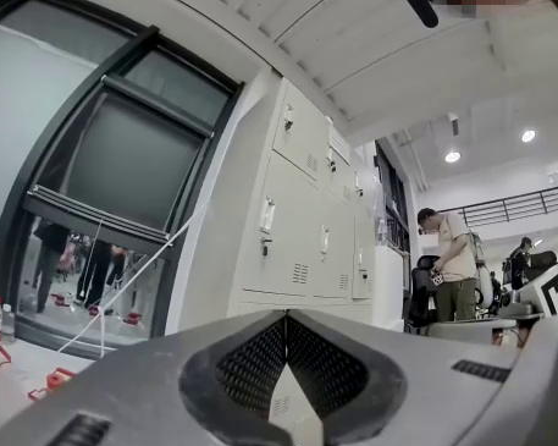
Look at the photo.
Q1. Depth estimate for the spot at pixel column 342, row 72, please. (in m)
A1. around 1.450 meters

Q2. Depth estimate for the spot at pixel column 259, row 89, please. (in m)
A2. around 1.274 meters

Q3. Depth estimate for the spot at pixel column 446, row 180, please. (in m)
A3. around 5.095 meters

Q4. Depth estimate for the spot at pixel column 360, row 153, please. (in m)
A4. around 2.402 meters

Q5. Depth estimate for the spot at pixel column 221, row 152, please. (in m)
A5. around 1.077 meters

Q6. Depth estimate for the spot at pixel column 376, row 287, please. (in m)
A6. around 1.023 meters

